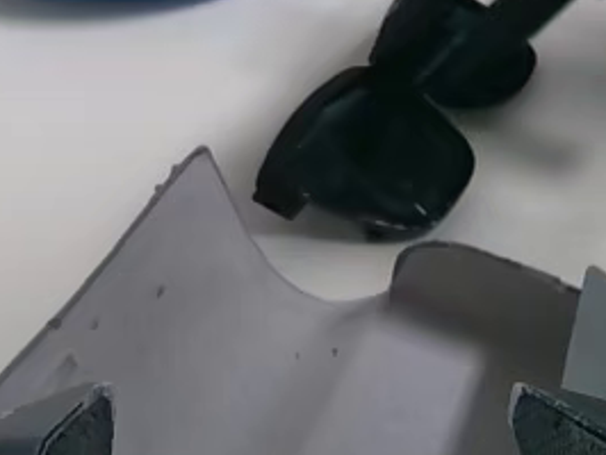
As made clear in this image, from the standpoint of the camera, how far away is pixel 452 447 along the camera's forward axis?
0.196 metres

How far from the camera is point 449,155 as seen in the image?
10.12 inches

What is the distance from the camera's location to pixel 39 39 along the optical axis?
343 mm

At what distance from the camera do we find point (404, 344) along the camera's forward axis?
0.722ft

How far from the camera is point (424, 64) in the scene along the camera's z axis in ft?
0.863

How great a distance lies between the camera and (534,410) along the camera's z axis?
102 mm

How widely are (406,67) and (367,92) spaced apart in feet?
0.048

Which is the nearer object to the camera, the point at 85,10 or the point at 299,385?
the point at 299,385

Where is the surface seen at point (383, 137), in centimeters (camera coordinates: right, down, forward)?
(2.2, -2.4, 25.2)

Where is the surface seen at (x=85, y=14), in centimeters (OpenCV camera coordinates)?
(-8.5, -8.2, 35.4)

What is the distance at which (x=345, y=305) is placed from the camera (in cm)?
23.1

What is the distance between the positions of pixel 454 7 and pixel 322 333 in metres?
0.100

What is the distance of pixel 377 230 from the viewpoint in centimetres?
24.7

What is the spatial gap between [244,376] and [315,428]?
0.021 meters

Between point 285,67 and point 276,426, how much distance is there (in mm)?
157

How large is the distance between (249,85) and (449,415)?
0.505 feet

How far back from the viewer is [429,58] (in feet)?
0.861

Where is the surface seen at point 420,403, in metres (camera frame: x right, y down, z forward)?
(0.027, 0.041, 0.205)

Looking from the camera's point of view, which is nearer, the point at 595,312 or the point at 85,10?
the point at 595,312
